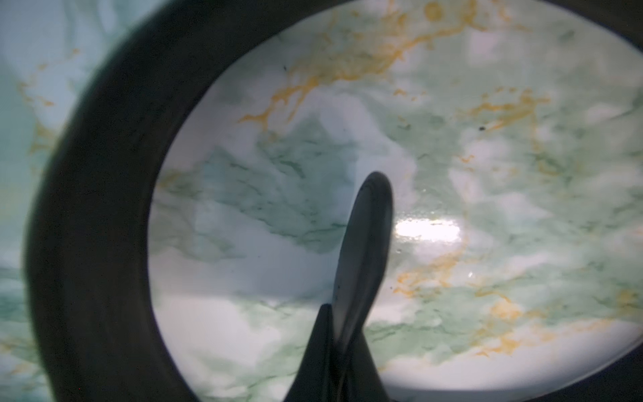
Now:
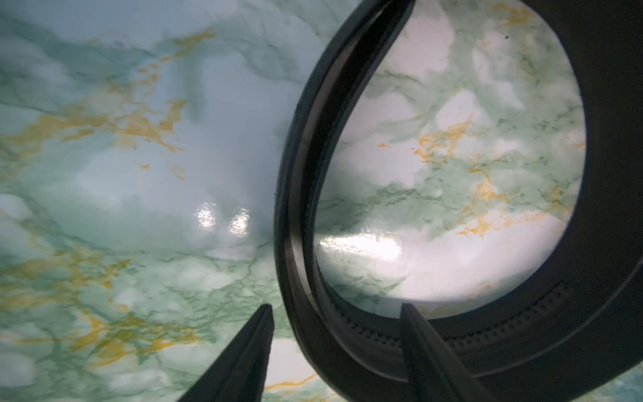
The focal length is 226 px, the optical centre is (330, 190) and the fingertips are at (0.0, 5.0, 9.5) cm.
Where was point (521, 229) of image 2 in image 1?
[571, 340]
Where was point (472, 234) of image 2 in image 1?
[494, 353]
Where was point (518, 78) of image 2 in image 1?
[532, 183]
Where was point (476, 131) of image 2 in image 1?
[475, 256]
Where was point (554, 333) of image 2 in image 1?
out of view
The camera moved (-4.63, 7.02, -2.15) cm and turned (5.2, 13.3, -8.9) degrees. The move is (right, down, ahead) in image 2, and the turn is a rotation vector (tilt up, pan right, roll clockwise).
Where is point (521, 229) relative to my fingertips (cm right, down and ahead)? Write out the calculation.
Same point in image 1: (571, 340)
Lens distortion: small
Corrected for the turn = (571, 340) rotated by (-5.2, -13.3, 8.9) degrees = (468, 369)
Shift in y = 369 - 229 = 140 px
Pixels from centre = 369 - 190 = 179 px
Depth = (focal length × move down - pixels from centre × move ahead) / shift = (226 × 7.02 - 179 × (-2.15)) / 140 = (1586.52 - (-384.85)) / 140 = 1971.37 / 140 = 14.1 cm
Right of the camera = (x - centre x) × depth / focal length = (521 - 330) × 14.1 / 226 = 11.9 cm
Down from the camera = (y - centre y) × depth / focal length = (229 - 190) × 14.1 / 226 = 2.4 cm
From the fingertips = (right, down, depth) - fingertips = (11.9, 2.4, 14.1) - (0.0, 5.0, 9.5) = (11.9, -2.6, 4.6) cm
Between the fingers? no
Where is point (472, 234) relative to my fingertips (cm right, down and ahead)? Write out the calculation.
Same point in image 1: (494, 353)
Lens distortion: small
Corrected for the turn = (494, 353) rotated by (-5.2, -13.3, 8.9) degrees = (407, 383)
Shift in y = 383 - 234 = 149 px
Pixels from centre = 383 - 190 = 193 px
Depth = (focal length × move down - pixels from centre × move ahead) / shift = (226 × 7.02 - 193 × (-2.15)) / 149 = (1586.52 - (-414.95)) / 149 = 2001.47 / 149 = 13.4 cm
Right of the camera ≈ 8.4 cm
Down from the camera ≈ 2.4 cm
From the fingertips = (right, down, depth) - fingertips = (8.4, 2.4, 13.4) - (0.0, 5.0, 9.5) = (8.4, -2.6, 3.9) cm
Between the fingers? no
